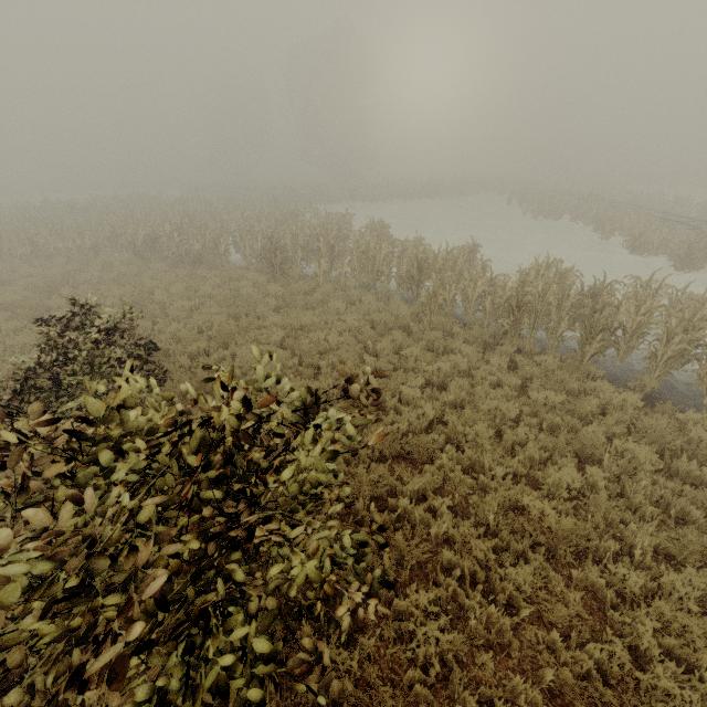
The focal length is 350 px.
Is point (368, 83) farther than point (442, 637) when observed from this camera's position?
Yes

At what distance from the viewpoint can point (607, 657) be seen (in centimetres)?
365

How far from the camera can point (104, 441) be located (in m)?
2.43

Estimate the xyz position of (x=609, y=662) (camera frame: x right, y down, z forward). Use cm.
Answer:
(273, 329, 377)

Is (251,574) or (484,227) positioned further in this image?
(484,227)

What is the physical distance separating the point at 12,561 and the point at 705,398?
36.4 ft

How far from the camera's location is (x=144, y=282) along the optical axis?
14977mm

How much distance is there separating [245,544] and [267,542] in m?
0.91

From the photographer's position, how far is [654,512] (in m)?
5.32

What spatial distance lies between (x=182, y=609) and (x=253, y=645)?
1.72 feet

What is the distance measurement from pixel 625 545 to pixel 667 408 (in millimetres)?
3892

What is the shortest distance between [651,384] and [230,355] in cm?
993

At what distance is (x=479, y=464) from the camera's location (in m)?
6.13

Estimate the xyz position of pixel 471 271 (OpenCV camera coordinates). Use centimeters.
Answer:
(394, -276, 1184)

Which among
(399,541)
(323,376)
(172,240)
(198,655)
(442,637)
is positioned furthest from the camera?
(172,240)

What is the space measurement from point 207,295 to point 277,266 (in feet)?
10.1

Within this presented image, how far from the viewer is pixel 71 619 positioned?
1.81 metres

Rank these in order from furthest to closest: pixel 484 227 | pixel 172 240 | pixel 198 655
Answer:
pixel 484 227 > pixel 172 240 > pixel 198 655

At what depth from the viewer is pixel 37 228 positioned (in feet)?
65.0

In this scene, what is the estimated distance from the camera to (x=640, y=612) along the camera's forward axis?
12.9 feet

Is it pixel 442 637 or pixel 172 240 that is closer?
pixel 442 637
